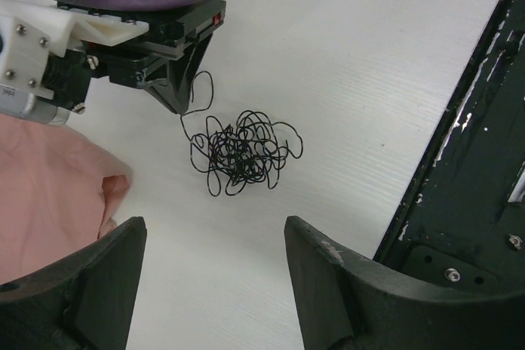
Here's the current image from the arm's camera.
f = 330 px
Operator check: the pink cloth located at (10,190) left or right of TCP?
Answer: left
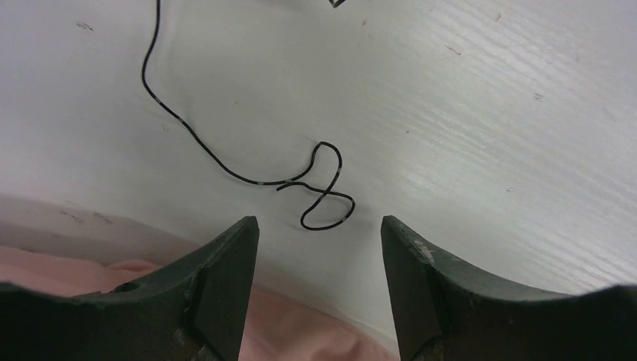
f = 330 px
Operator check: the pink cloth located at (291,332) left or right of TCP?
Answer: left
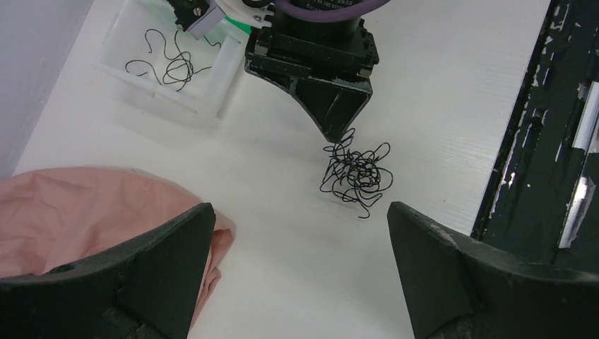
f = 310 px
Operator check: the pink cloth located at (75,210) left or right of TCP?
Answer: left
